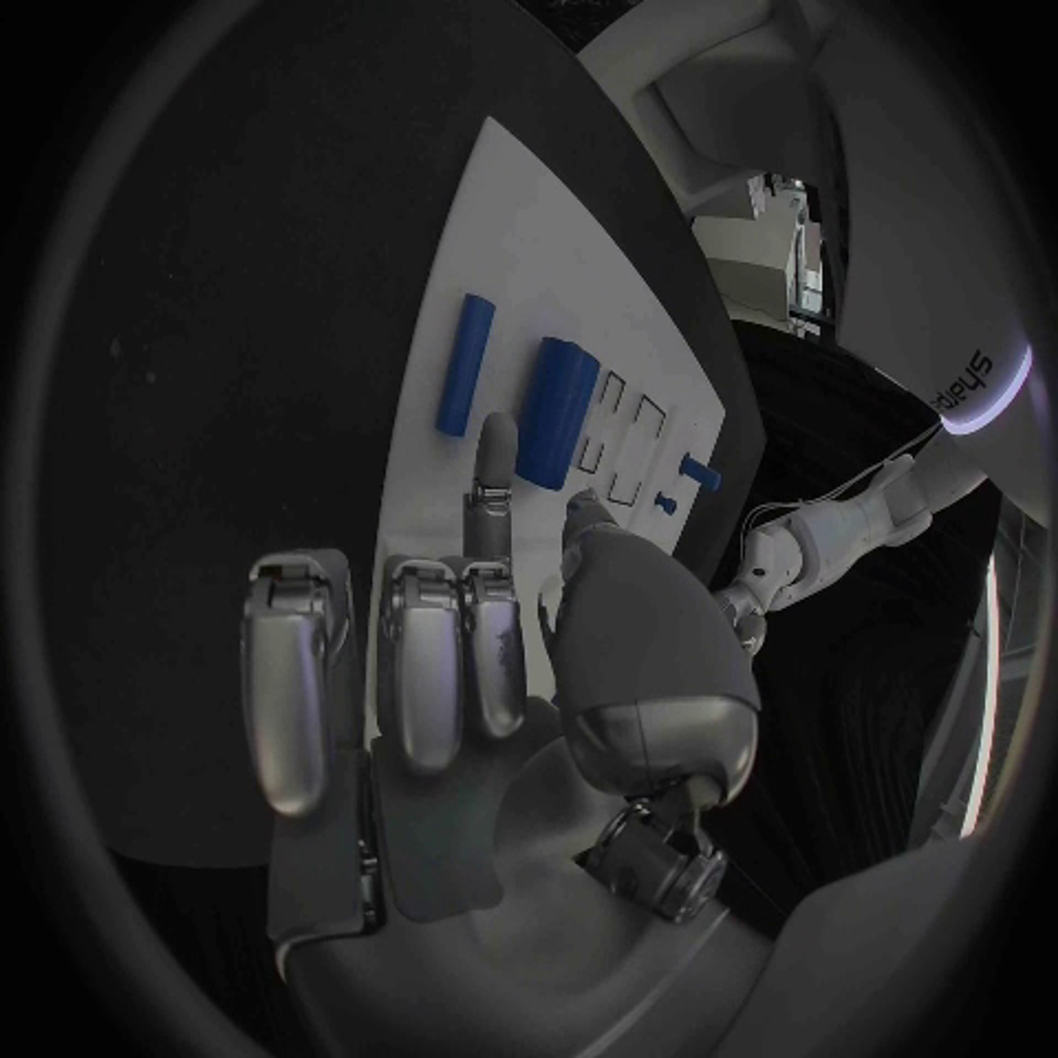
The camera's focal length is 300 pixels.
Determine whether the blue cylinder located at (563, 380) is wider than 6cm. -> no
The blue cylinder located at (563, 380) and the slim blue bar located at (474, 320): which one is nearer to the camera? -> the slim blue bar
how far is it the slim blue bar located at (474, 320) to the blue cylinder located at (563, 380) -> 4.7cm
